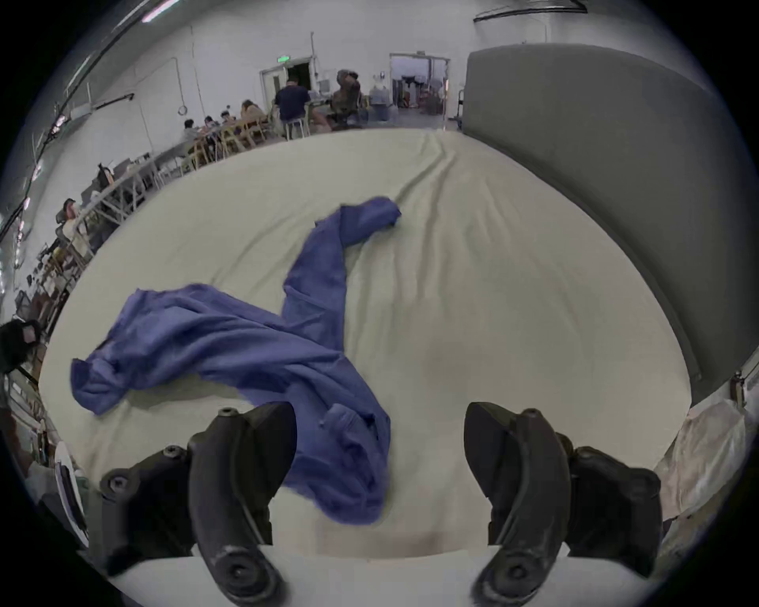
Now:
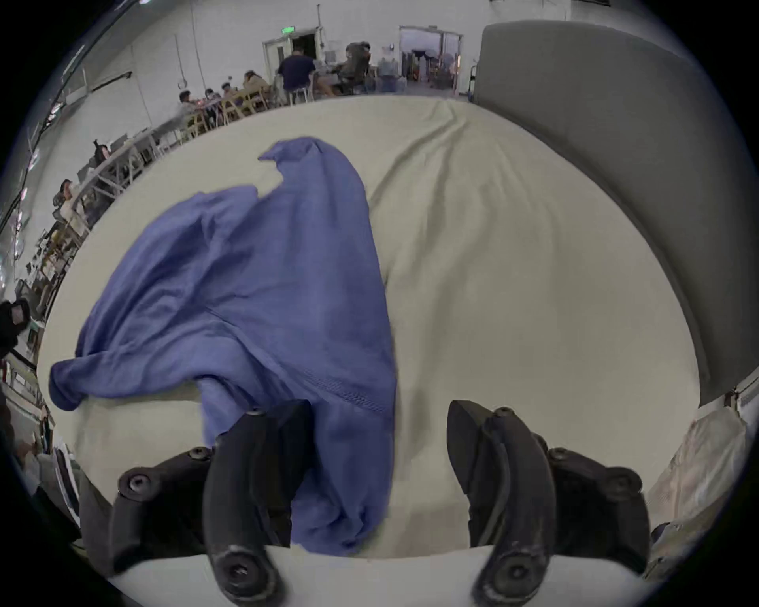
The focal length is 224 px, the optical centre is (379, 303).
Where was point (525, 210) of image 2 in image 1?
[507, 247]
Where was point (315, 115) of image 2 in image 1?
[312, 152]
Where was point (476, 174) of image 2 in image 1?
[463, 215]
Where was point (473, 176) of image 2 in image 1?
[460, 218]
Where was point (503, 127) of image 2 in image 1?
[490, 158]
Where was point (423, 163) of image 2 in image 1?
[415, 206]
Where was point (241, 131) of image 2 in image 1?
[241, 164]
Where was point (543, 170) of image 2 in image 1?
[527, 202]
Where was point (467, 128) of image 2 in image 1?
[455, 164]
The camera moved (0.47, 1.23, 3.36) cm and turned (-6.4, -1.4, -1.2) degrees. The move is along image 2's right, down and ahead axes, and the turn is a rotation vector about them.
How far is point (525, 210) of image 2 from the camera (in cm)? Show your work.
Same point in image 1: (507, 247)
Lens distortion: too large to triangulate
Depth by eye ≈ 22.6 cm
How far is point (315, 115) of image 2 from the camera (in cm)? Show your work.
Same point in image 1: (312, 152)
Lens distortion: too large to triangulate
Depth by eye ≈ 50.6 cm
